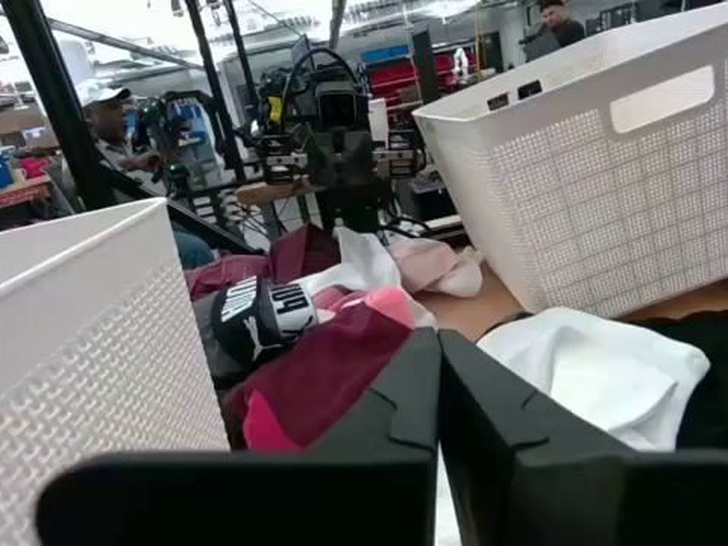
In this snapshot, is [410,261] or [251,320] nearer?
[251,320]

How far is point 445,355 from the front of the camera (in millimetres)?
90

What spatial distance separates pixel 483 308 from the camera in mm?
531

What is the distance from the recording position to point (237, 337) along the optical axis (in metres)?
0.355

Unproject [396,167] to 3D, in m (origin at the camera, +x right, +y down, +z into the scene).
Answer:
(0.039, -0.125, 0.588)

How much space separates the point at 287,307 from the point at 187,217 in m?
0.443

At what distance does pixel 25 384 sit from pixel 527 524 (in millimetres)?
137

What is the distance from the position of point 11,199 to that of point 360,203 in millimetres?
3691

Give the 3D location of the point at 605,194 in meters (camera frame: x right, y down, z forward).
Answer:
(0.194, -0.063, 0.387)

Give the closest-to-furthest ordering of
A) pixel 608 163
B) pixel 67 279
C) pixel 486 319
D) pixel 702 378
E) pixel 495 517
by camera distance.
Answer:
pixel 495 517, pixel 67 279, pixel 702 378, pixel 608 163, pixel 486 319

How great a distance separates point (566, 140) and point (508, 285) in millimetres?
187

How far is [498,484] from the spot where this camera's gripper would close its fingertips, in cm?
4.4

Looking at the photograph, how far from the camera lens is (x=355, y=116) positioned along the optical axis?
0.583 m

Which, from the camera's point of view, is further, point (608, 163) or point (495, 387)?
point (608, 163)

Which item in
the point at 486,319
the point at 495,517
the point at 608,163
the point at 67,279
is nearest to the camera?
the point at 495,517

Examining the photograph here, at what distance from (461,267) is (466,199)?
8.6 cm

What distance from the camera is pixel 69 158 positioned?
69.6cm

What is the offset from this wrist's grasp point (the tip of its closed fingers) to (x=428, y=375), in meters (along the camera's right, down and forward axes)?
(-0.005, -0.002, -0.027)

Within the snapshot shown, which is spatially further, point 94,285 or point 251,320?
point 251,320

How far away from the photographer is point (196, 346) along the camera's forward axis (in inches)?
10.36

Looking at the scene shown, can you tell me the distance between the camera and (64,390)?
15.4 centimetres

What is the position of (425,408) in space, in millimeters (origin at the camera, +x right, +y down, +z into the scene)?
(9, 19, 70)

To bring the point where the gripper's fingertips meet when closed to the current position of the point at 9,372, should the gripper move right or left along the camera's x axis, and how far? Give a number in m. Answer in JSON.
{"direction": "left", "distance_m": 0.108}

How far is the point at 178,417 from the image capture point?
23.1cm

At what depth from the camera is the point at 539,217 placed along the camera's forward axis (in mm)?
394

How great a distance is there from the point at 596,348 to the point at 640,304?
0.139 metres

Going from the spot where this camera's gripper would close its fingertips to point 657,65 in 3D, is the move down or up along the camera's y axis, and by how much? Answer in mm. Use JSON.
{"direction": "up", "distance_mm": 170}
